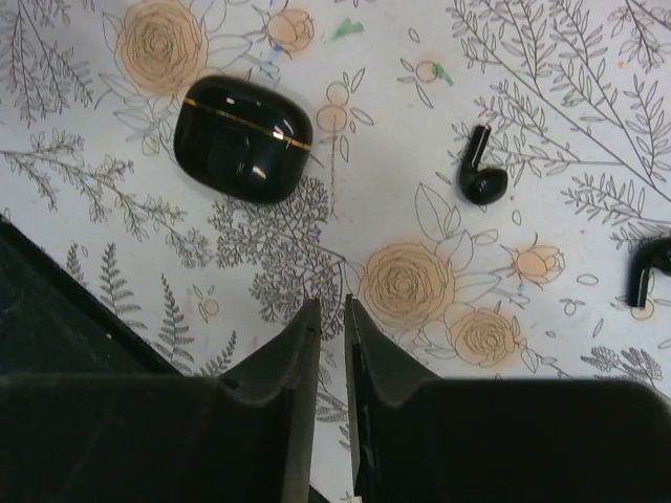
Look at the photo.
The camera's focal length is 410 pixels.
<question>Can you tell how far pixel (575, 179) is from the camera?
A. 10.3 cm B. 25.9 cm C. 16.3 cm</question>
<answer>C. 16.3 cm</answer>
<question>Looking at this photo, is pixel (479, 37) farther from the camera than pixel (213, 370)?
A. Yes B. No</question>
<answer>B. No</answer>
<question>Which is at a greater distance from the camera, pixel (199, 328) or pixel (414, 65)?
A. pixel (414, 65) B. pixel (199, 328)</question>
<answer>B. pixel (199, 328)</answer>
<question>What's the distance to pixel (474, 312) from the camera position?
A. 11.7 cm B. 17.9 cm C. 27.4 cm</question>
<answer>B. 17.9 cm</answer>
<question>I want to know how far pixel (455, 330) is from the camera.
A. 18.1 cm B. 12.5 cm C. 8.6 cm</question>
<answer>A. 18.1 cm</answer>
